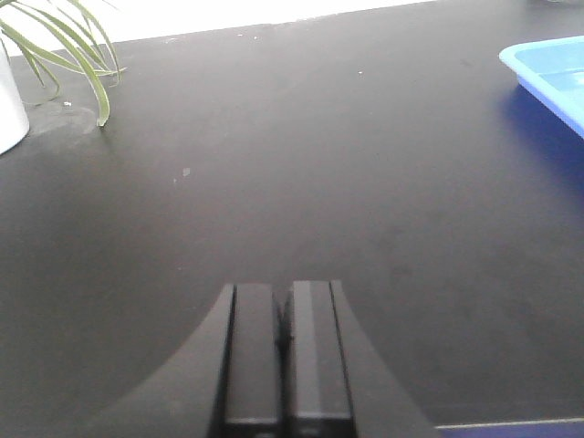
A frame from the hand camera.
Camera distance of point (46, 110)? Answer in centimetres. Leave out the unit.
61.0
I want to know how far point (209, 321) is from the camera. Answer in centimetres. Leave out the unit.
9.8
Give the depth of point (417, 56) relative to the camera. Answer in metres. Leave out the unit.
0.589
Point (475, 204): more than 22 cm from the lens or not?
yep
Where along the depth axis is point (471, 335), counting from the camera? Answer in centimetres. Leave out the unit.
24.7
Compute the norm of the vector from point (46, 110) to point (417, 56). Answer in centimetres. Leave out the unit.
49.7
